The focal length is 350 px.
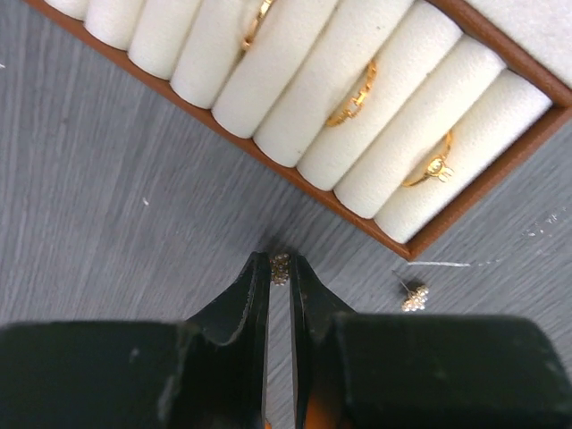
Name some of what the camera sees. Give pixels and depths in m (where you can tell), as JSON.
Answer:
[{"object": "thin silvery chain", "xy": [442, 264]}, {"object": "tiny beaded stud earring", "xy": [281, 268], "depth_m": 0.151}, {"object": "cream-lined tray", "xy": [420, 237], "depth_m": 0.111}]

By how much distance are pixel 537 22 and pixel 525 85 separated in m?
0.014

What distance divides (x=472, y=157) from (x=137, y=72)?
99mm

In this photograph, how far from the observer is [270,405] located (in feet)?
0.680

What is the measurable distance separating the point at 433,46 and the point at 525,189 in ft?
0.220

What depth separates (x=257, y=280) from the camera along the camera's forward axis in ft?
0.350

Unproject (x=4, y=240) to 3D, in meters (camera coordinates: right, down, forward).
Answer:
(-0.144, 0.012, 0.177)

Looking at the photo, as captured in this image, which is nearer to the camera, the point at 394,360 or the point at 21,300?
the point at 394,360

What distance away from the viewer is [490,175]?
98 millimetres

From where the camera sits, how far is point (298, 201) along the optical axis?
13.9 centimetres

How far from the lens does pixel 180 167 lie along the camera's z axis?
0.140m

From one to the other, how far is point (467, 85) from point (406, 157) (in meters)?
0.024

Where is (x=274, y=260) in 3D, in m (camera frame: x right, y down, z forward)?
(-0.005, 0.019, 0.153)

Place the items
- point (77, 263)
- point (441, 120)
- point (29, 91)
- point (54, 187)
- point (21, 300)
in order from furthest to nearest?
1. point (21, 300)
2. point (77, 263)
3. point (54, 187)
4. point (29, 91)
5. point (441, 120)

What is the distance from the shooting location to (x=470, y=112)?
0.308 feet

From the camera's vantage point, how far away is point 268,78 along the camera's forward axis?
0.319 feet

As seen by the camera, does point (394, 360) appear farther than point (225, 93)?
No

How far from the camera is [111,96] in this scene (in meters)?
0.131
